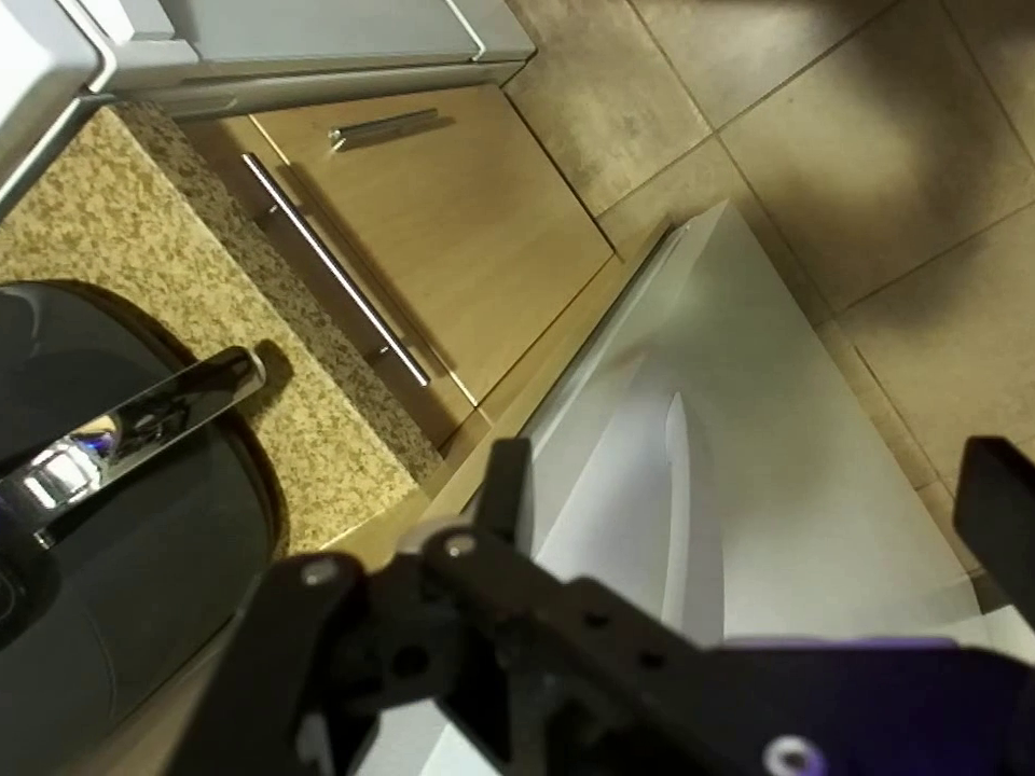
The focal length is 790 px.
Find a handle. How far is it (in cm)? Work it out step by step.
Pixel: (284, 206)
Endpoints: (242, 154), (425, 386)
Apparent span = √((425 - 242)² + (386 - 154)²) = 295 px
Physical span ≈ 21.7 cm
Depth = focal length · physical span / apparent span = 790 · 21.7 / 295 = 58.1 cm
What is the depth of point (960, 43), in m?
1.090
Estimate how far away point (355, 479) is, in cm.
54.7
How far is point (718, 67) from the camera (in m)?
1.174
